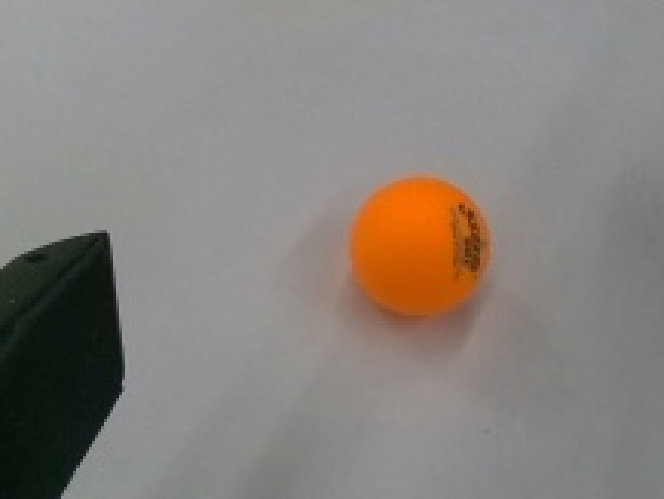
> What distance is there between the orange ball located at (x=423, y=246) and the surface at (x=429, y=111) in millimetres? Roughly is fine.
99 mm
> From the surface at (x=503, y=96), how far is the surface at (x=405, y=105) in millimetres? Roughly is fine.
43 mm
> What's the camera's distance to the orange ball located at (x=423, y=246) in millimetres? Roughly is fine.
175 mm
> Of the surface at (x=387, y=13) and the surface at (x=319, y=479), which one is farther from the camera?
the surface at (x=387, y=13)
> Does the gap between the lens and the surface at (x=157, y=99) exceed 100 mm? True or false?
true
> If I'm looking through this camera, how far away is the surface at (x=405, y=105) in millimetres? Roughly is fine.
258 mm
